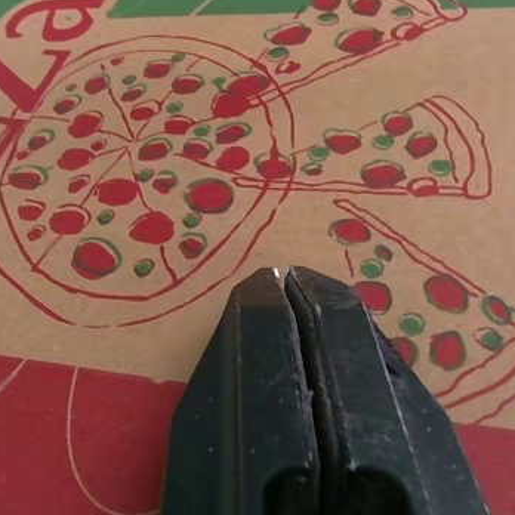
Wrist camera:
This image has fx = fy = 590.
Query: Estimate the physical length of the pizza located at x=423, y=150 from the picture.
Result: 0.035 metres or so.
